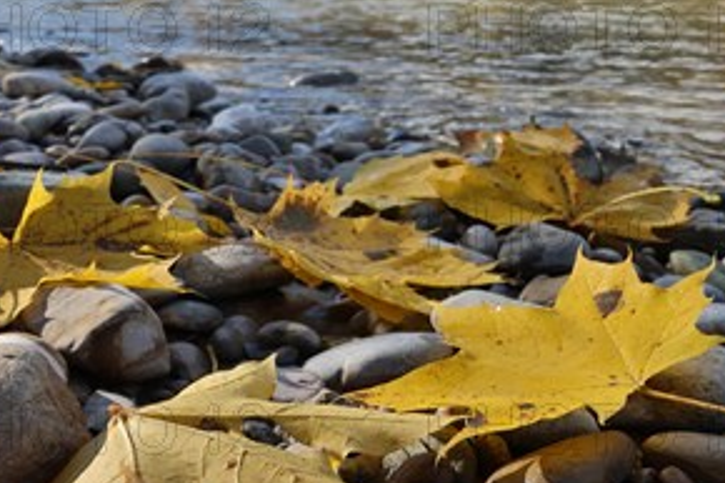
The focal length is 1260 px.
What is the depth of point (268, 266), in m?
0.710
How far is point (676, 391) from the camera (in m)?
0.562
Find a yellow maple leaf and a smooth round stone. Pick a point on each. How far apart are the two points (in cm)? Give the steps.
Yellow maple leaf: at (558, 351), depth ≈ 50.7 cm
Smooth round stone: at (563, 476), depth ≈ 50.3 cm
Gap across the image ≈ 5.0 cm
Depth gap = 50.7 - 50.3 = 0.4 cm
Distance = √(gap across the image² + depth gap²) = √(5.0² + 0.4²) = 5.0 cm
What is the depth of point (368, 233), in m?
0.749
